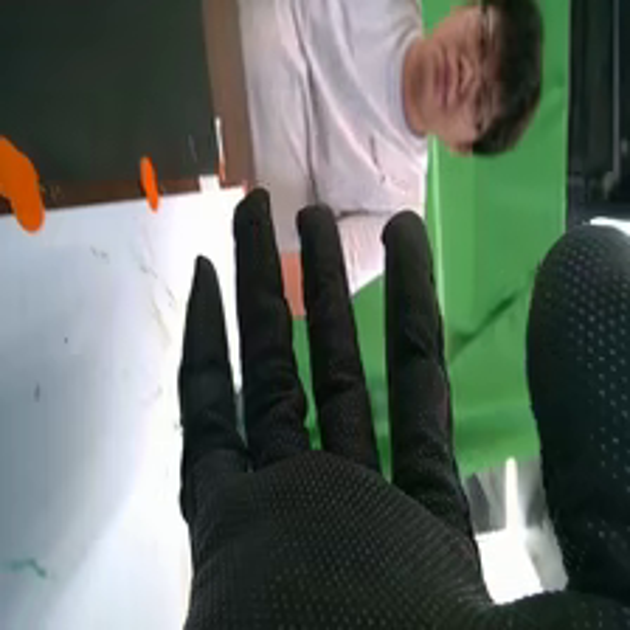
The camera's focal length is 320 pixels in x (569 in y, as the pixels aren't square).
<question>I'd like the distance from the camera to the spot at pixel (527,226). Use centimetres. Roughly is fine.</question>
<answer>122 cm.</answer>
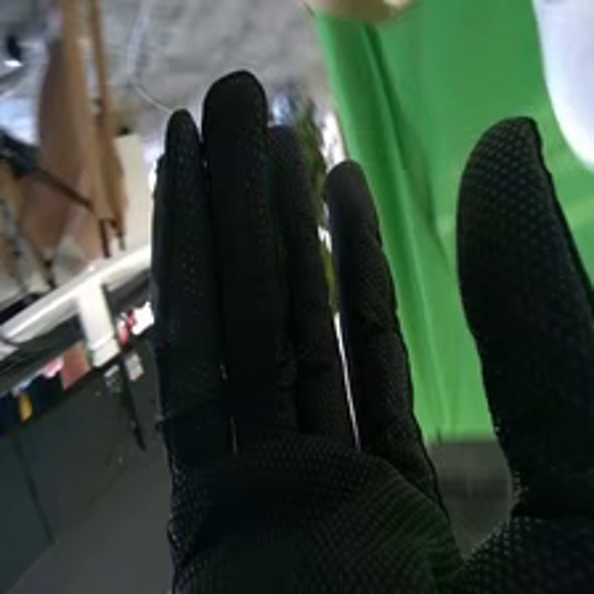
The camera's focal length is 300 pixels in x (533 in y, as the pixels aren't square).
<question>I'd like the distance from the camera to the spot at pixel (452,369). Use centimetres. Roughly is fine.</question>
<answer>128 cm.</answer>
